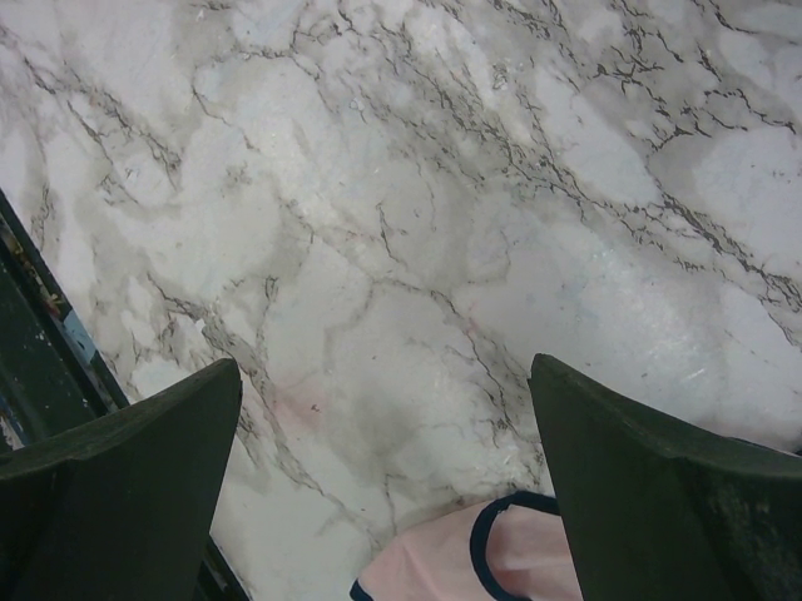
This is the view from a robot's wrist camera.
The gap from the gripper tips to the pink garment at x=499, y=550 is around 5.3 in.
